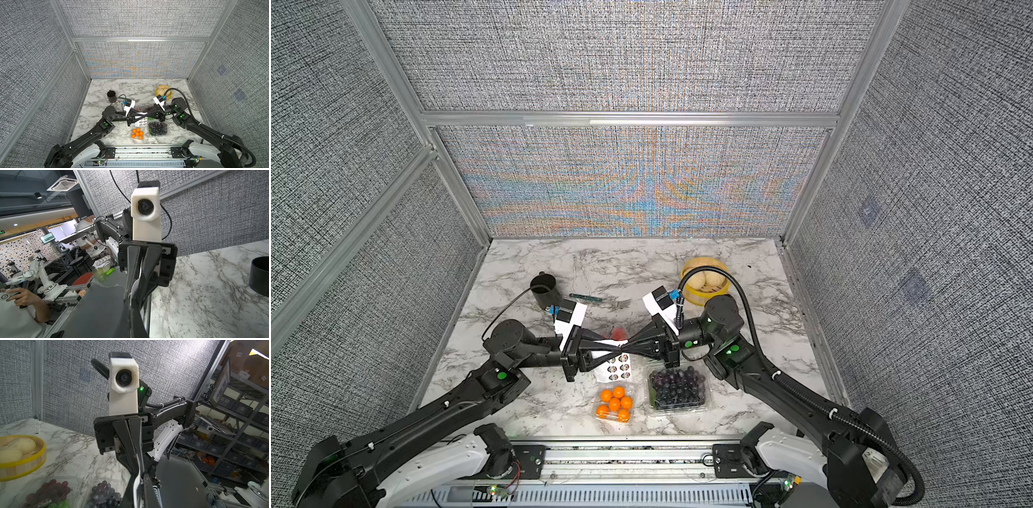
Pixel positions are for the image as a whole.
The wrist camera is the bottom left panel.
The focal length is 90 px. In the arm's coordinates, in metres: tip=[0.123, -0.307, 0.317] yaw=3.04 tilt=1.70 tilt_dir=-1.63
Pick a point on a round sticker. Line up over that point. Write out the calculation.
Round sticker: pixel (44, 501)
Going straight down, the gripper lands at: (137, 478)
Gap right in the image: about -0.165 m
Gap up in the image: about 0.092 m, ignoring height (the point only appears below the landing spot because of the viewpoint)
Image right, in the arm's axes = (cos(yaw), sin(yaw)) = (cos(3.04), sin(3.04)) = (-0.995, 0.101)
Image up, in the arm's axes = (-sin(yaw), cos(yaw)) = (-0.101, -0.995)
Move = gap right * image right + gap up * image up = -0.165 * (-0.995, 0.101) + 0.092 * (-0.101, -0.995) = (0.155, -0.108) m
Goal = tip + move = (0.123, -0.307) + (0.155, -0.108) = (0.278, -0.415) m
Distance to move = sqrt(0.155^2 + (-0.108)^2) = 0.189 m
Lined up before the move (within 0.02 m)? 0.189 >= 0.02, so no
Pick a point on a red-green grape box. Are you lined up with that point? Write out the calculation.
Red-green grape box: pixel (48, 492)
Going straight down, the gripper lands at: (137, 478)
Gap right in the image: about -0.175 m
Gap up in the image: about 0.114 m, ignoring height (the point only appears below the landing spot because of the viewpoint)
Image right, in the arm's axes = (cos(yaw), sin(yaw)) = (cos(3.04), sin(3.04)) = (-0.995, 0.101)
Image up, in the arm's axes = (-sin(yaw), cos(yaw)) = (-0.101, -0.995)
Move = gap right * image right + gap up * image up = -0.175 * (-0.995, 0.101) + 0.114 * (-0.101, -0.995) = (0.163, -0.131) m
Goal = tip + move = (0.123, -0.307) + (0.163, -0.131) = (0.286, -0.438) m
Distance to move = sqrt(0.163^2 + (-0.131)^2) = 0.209 m
Lined up (within 0.02 m)? 0.209 >= 0.02, so no
